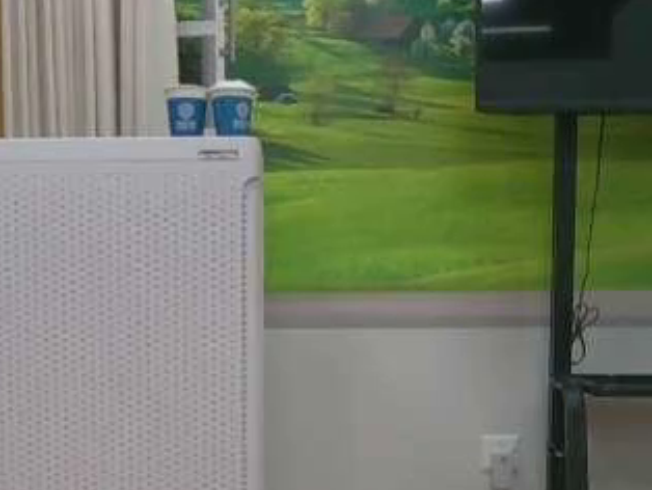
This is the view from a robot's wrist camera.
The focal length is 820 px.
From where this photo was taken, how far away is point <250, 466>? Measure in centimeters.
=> 145.7
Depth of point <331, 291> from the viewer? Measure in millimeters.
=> 1959
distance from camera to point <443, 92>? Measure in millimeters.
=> 1983
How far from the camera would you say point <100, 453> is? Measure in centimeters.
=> 144.5
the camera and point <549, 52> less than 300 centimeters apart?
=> yes
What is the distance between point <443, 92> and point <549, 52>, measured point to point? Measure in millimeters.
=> 302
